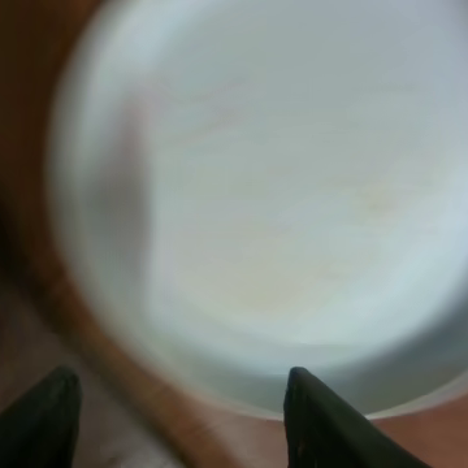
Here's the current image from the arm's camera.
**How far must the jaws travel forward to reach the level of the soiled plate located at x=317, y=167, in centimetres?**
9.2 cm ahead.

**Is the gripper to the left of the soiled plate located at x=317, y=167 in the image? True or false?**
True.

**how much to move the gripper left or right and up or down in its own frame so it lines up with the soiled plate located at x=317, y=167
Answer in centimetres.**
Move the gripper 5.5 cm to the right and 2.5 cm up.

